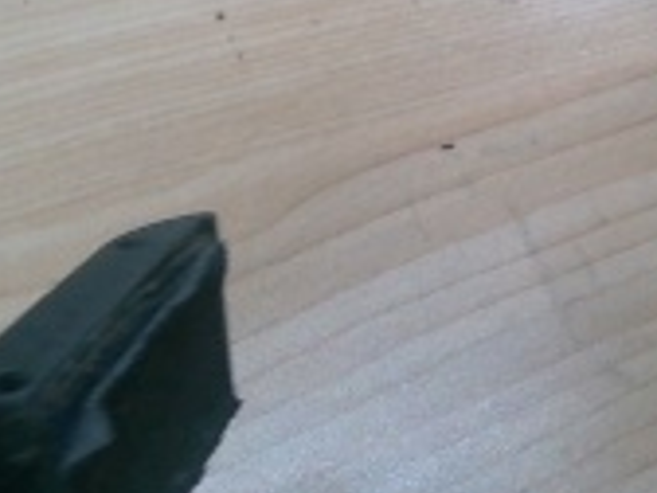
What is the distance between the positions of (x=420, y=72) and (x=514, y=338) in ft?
0.21

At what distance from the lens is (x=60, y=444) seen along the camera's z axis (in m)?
0.07

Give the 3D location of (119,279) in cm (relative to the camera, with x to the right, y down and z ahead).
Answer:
(-1.9, 0.3, 8.4)

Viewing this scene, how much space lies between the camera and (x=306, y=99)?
0.19 m

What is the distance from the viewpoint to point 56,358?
72mm

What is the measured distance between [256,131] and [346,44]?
1.18 inches

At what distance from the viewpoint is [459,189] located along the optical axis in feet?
0.57

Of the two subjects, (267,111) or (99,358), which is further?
(267,111)

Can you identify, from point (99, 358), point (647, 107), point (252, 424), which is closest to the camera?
point (99, 358)

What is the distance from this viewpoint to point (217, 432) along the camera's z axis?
9.4cm

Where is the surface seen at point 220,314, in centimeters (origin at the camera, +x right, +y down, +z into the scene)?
(-1.1, 0.7, 9.4)

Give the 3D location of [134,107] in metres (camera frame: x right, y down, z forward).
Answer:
(-0.040, -0.030, 0.188)

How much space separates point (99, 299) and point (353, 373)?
82 millimetres

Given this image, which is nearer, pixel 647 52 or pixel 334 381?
pixel 334 381

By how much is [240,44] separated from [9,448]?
14.1cm

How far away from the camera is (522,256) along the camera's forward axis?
0.541ft

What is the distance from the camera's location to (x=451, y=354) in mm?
157

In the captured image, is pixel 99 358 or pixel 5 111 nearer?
pixel 99 358

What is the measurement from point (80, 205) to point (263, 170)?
3.6 centimetres

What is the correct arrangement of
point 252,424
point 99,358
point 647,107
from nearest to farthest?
1. point 99,358
2. point 252,424
3. point 647,107

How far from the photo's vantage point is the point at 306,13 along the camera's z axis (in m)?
0.20

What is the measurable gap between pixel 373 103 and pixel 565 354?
6.8 cm

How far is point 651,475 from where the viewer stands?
0.14m
